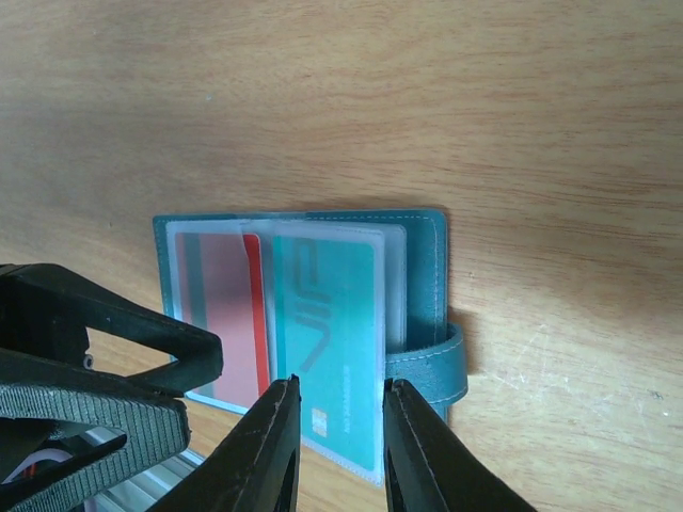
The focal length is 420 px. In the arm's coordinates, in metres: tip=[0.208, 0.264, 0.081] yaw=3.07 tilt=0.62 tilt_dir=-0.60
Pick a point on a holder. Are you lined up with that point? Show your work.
Holder: pixel (427, 268)
Spot straight below the gripper: (437, 323)
Offset right in the image: about -0.005 m
Offset up in the image: about 0.020 m
Image right, in the arm's axes = (cos(yaw), sin(yaw)) = (cos(3.07), sin(3.07)) = (-0.997, 0.072)
Image up, in the arm's axes = (-sin(yaw), cos(yaw)) = (-0.072, -0.997)
Move = offset right * image right + offset up * image up = -0.005 * (-0.997, 0.072) + 0.020 * (-0.072, -0.997) = (0.004, -0.020) m
New position = tip + move = (0.208, 0.264) + (0.004, -0.020) = (0.212, 0.244) m
Length of the move = sqrt(0.004^2 + (-0.020)^2) = 0.02040 m
Lined up (within 0.02 m)? 0.02040 >= 0.02, so no
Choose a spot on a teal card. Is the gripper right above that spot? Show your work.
Teal card: pixel (326, 332)
Spot straight below the gripper: (437, 323)
Offset right in the image: about -0.041 m
Offset up in the image: about -0.007 m
Image right, in the arm's axes = (cos(yaw), sin(yaw)) = (cos(3.07), sin(3.07)) = (-0.997, 0.072)
Image up, in the arm's axes = (-sin(yaw), cos(yaw)) = (-0.072, -0.997)
Move = offset right * image right + offset up * image up = -0.041 * (-0.997, 0.072) + (-0.007) * (-0.072, -0.997) = (0.041, 0.004) m
New position = tip + move = (0.208, 0.264) + (0.041, 0.004) = (0.249, 0.268) m
Length of the move = sqrt(0.041^2 + 0.004^2) = 0.041 m
Lined up (within 0.02 m)? 0.041 >= 0.02, so no
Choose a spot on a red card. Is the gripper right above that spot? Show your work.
Red card: pixel (225, 309)
Spot straight below the gripper: (437, 323)
Offset right in the image: about -0.101 m
Offset up in the image: about -0.009 m (as if seen from straight overhead; perspective puts the point's pixel above the landing spot)
Image right, in the arm's axes = (cos(yaw), sin(yaw)) = (cos(3.07), sin(3.07)) = (-0.997, 0.072)
Image up, in the arm's axes = (-sin(yaw), cos(yaw)) = (-0.072, -0.997)
Move = offset right * image right + offset up * image up = -0.101 * (-0.997, 0.072) + (-0.009) * (-0.072, -0.997) = (0.101, 0.002) m
New position = tip + move = (0.208, 0.264) + (0.101, 0.002) = (0.309, 0.266) m
Length of the move = sqrt(0.101^2 + 0.002^2) = 0.101 m
Lined up (within 0.02 m)? 0.101 >= 0.02, so no
